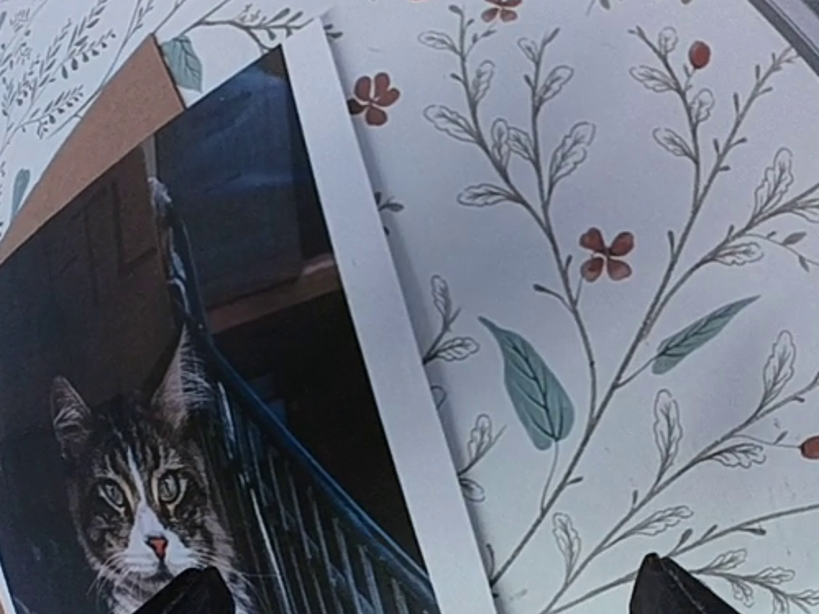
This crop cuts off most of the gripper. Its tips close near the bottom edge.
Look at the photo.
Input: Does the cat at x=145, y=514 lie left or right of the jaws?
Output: The cat at x=145, y=514? left.
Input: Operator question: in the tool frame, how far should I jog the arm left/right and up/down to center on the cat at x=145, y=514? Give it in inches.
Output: It's 4.0 inches to the left and 2.2 inches down.
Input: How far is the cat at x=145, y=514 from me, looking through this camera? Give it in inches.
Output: Looks like 7.1 inches.
